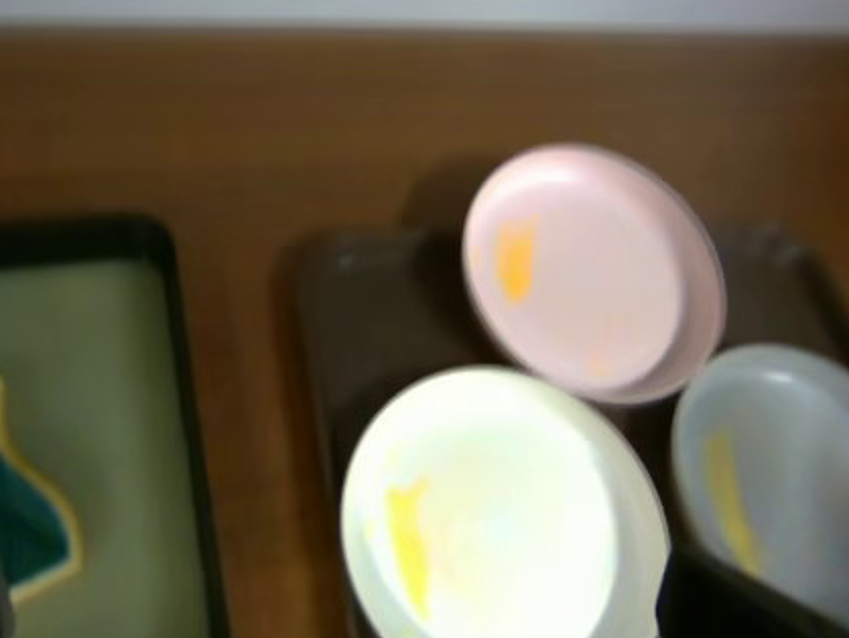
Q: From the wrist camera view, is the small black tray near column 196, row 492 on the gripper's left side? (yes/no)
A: Yes
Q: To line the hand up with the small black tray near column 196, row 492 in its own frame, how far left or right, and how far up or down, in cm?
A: left: 8 and down: 16
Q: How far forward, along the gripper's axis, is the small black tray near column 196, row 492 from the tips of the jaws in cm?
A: 22
